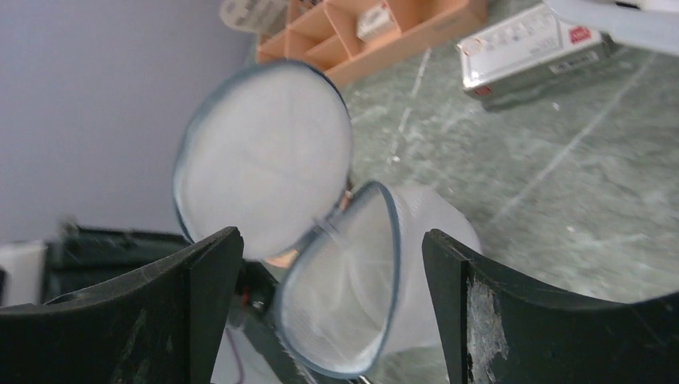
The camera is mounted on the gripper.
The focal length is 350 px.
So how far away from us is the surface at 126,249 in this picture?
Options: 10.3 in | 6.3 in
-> 10.3 in
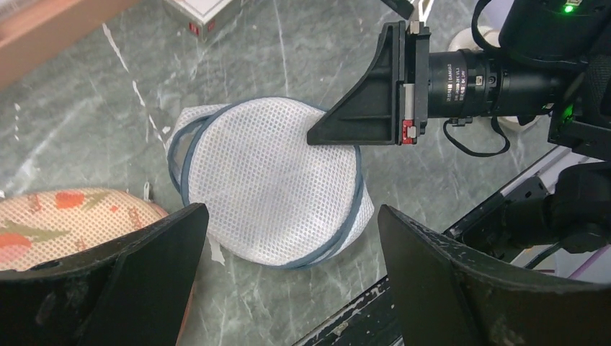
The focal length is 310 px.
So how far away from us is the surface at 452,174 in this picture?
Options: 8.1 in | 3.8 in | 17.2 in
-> 17.2 in
